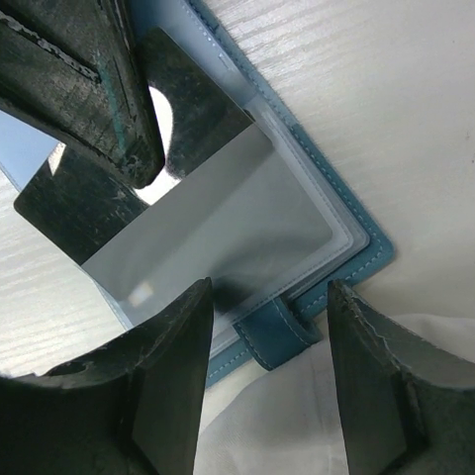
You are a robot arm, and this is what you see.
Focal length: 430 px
Please tell me the depth of the blue wallet as seen from the camera. Answer in millimeters.
Answer: 155 mm
